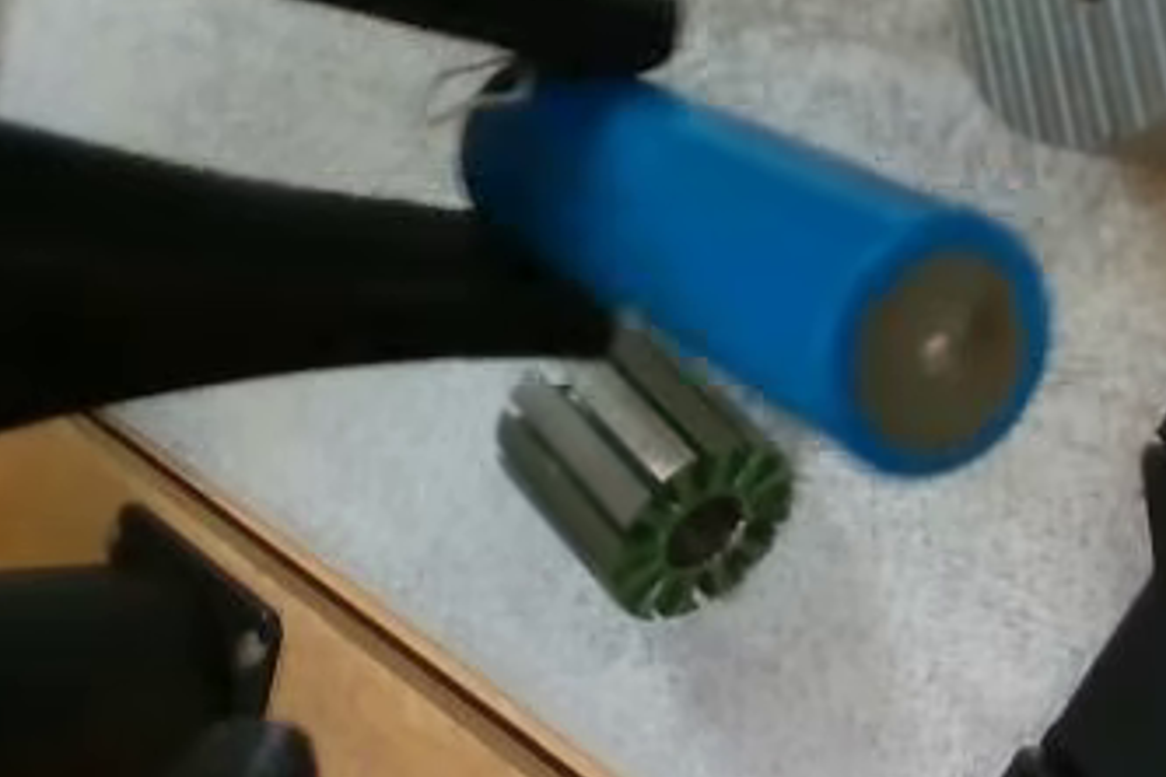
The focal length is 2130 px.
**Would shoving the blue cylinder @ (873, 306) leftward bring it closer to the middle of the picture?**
yes

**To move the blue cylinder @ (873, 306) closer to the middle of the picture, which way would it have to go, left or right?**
left

